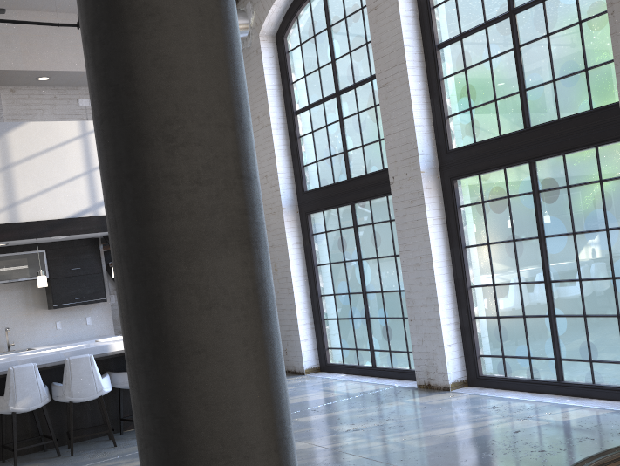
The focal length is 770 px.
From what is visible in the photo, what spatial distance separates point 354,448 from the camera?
20.3ft

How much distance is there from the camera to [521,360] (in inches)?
299

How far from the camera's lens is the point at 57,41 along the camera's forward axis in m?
10.9

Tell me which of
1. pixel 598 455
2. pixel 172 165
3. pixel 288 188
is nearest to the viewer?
pixel 598 455

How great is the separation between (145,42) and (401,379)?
7.34 meters

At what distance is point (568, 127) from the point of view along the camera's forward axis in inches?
267

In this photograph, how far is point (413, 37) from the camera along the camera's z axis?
8.27 m

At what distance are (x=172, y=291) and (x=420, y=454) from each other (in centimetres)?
388

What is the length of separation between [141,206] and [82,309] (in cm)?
915

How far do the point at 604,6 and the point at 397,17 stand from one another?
239 cm

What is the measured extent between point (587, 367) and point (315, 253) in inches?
181

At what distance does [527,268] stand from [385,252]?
2.25m

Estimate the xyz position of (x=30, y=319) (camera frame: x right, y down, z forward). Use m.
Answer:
(-3.85, 1.20, 10.69)

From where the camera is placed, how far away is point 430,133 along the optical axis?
8.26 meters

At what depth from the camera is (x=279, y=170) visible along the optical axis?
1075 cm

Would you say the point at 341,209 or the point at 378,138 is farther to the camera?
the point at 341,209

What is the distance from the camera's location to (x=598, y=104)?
6.57 metres

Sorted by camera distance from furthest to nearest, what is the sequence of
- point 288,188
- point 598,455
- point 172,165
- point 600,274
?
point 288,188
point 600,274
point 172,165
point 598,455

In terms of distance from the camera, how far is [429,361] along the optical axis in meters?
8.30

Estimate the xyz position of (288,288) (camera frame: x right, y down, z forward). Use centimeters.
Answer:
(-30, 78, 1080)

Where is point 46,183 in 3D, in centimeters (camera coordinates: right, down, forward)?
(-294, -55, 872)

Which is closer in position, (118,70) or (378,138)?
(118,70)
